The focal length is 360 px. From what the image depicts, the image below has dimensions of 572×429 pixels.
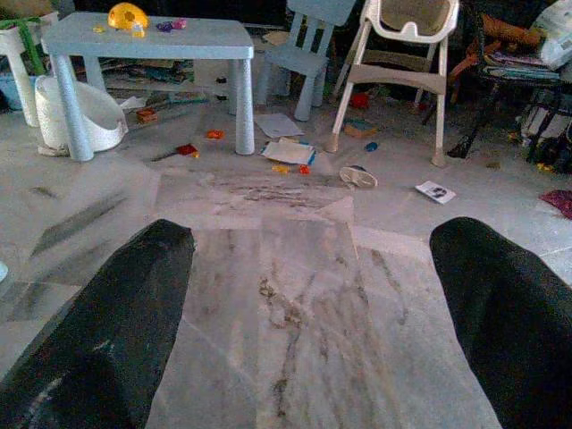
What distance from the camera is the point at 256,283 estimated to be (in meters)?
1.03

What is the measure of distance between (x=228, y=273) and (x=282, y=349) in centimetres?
27.8

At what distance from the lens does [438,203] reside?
146.1 centimetres

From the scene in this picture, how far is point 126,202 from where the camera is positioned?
49.23 inches

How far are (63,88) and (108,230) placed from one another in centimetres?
54.6

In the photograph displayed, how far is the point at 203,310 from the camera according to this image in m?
0.94

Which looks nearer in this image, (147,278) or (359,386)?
(147,278)

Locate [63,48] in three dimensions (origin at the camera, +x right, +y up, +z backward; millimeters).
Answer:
(-741, 541, -1187)

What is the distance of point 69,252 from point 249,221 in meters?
0.55

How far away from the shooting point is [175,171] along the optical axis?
143.3cm

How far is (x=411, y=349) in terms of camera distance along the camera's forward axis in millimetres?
923

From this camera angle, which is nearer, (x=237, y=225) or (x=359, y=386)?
(x=359, y=386)

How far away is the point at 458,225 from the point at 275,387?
823 mm

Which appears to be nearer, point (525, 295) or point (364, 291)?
point (525, 295)

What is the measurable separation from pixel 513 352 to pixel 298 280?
1.00m

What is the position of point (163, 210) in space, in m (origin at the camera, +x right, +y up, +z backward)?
(-0.424, 0.006, -1.237)

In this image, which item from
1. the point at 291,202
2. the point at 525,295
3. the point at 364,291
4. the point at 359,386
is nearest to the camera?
the point at 525,295

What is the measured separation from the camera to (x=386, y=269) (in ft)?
3.71

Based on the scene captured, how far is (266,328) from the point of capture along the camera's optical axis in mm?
925

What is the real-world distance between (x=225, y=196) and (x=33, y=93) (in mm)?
988

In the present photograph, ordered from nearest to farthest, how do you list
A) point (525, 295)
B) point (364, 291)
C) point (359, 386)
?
point (525, 295), point (359, 386), point (364, 291)

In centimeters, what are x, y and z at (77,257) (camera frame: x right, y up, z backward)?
(-60.5, -13.2, -103.8)

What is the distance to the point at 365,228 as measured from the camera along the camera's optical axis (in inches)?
50.47
